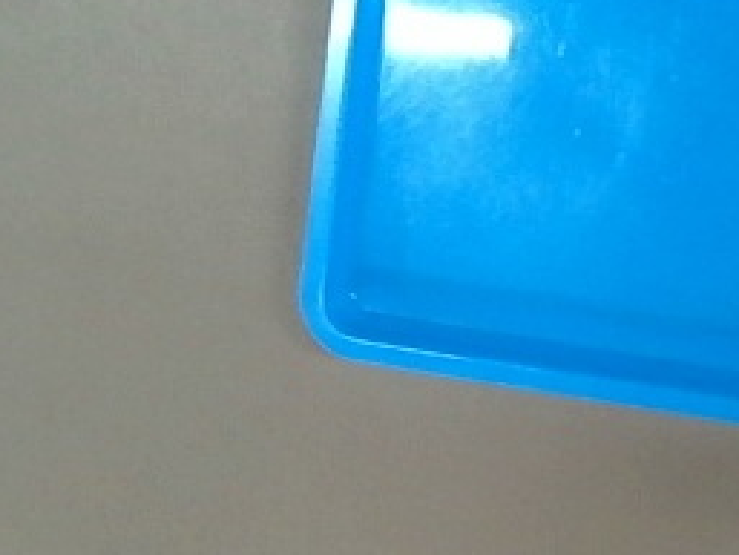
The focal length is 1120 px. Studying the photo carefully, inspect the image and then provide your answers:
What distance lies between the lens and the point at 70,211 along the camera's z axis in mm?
685

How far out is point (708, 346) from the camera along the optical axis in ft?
2.030

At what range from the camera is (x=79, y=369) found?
2.287 feet

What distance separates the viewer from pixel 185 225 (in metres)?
0.672

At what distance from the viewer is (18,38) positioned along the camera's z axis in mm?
676

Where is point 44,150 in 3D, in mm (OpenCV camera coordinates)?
(-186, -73, 682)

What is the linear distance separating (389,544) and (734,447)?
0.215 meters

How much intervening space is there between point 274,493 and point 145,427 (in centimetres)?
8.7

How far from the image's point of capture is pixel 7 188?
2.265 feet

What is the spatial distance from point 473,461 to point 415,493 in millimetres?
40

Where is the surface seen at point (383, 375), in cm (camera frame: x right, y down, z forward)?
(1.0, 5.8, 66.1)

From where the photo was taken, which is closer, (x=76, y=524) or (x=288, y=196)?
(x=288, y=196)

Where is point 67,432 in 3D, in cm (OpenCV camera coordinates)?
(-18.0, 9.5, 70.4)

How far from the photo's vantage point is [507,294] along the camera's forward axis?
63.8cm

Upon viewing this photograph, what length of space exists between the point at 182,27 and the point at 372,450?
0.267 m

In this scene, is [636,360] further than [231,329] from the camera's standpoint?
No

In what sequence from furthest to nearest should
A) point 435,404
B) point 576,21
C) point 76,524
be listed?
point 76,524, point 435,404, point 576,21

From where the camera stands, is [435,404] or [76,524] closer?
[435,404]

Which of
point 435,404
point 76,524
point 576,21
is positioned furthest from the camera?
point 76,524

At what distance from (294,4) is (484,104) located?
12.1cm

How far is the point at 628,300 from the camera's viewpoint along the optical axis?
0.625 meters

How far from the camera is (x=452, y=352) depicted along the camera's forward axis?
24.59 inches

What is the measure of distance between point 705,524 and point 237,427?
0.285 meters
